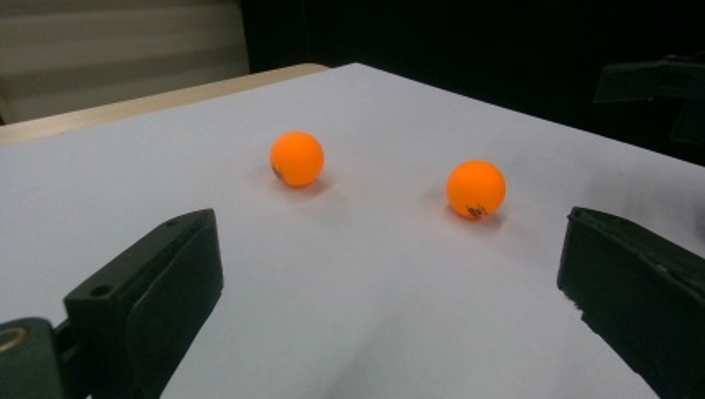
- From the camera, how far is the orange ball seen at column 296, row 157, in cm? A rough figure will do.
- 25cm.
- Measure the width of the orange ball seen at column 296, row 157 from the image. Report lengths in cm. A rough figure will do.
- 4cm.
